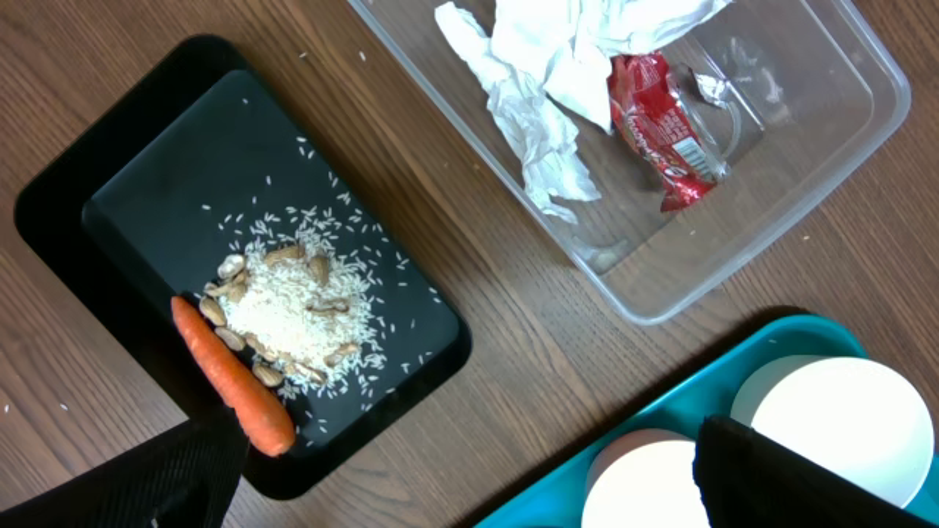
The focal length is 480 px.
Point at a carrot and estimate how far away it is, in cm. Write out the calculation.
Position in the image: (266, 423)
Opposite edges: (180, 298), (285, 450)
Apparent size = √((285 − 180)² + (450 − 298)²) = 185 px
Real size ≈ 13.0 cm
Distance from the camera = focal length × real size ÷ apparent size = 480 × 13.0 ÷ 185 = 33.7 cm
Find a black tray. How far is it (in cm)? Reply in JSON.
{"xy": [197, 134], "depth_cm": 32.9}
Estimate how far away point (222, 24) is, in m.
0.324
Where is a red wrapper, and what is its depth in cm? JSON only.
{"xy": [650, 118], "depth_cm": 30.9}
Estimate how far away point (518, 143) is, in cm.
30.6
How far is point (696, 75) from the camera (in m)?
0.321
